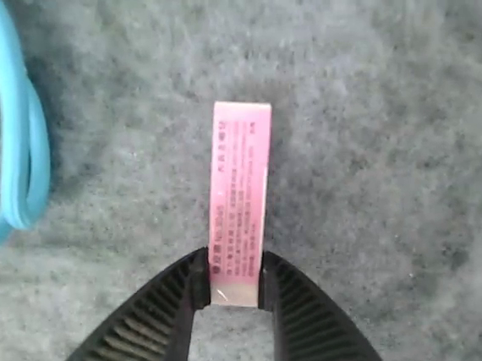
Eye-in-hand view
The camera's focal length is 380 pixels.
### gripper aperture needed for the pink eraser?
Looks like 0.017 metres.

